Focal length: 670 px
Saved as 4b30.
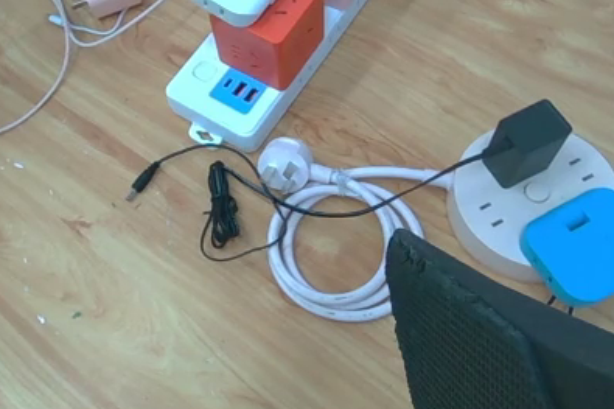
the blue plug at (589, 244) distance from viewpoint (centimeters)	38.4
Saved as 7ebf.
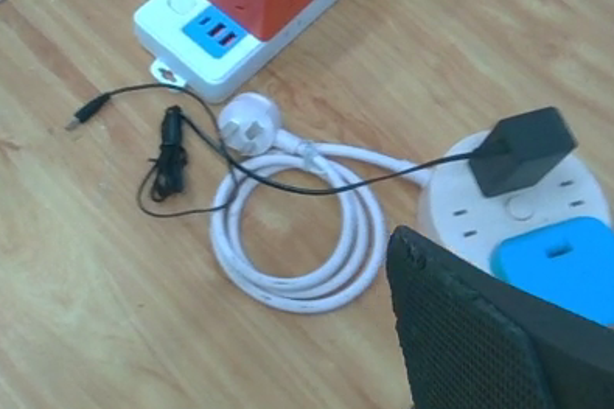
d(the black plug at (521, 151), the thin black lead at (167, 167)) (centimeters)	19.7
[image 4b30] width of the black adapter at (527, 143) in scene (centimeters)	5.5
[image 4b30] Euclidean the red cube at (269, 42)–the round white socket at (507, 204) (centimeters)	18.2
